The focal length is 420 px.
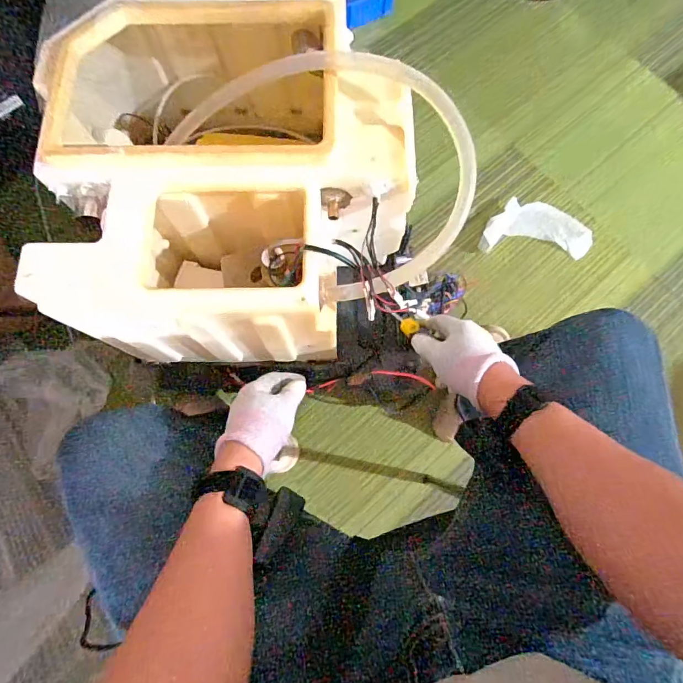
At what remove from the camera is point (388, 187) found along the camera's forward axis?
43.8cm

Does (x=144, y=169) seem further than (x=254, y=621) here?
Yes

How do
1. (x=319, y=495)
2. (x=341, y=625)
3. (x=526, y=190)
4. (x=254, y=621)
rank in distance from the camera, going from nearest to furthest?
(x=254, y=621)
(x=341, y=625)
(x=319, y=495)
(x=526, y=190)

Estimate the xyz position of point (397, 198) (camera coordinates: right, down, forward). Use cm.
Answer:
(6.4, -16.4, 48.0)

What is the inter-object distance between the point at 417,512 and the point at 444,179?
2.756 feet

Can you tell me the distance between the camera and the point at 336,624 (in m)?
0.36

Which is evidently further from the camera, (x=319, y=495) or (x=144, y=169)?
(x=319, y=495)

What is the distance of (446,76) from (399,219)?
98.8 centimetres

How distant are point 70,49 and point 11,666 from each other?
74.0 cm

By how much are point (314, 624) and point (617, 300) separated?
104.9cm

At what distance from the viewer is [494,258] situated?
3.377 feet

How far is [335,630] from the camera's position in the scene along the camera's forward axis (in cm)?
35.3

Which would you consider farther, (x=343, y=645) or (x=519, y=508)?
(x=519, y=508)

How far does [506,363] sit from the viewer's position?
1.420ft

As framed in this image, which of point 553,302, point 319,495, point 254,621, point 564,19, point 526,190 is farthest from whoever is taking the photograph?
point 564,19

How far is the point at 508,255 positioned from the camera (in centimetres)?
103.4

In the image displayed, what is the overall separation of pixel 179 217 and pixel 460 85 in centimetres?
110.9

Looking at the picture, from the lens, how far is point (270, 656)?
32.4 centimetres

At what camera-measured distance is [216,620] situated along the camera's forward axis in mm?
313

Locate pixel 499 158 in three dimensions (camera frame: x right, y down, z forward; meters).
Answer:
(0.455, -0.526, 1.207)

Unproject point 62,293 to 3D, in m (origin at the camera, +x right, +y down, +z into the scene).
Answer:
(-0.267, -0.046, 0.401)

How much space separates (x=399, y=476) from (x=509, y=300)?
0.49 meters

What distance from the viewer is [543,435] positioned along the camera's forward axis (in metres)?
0.38
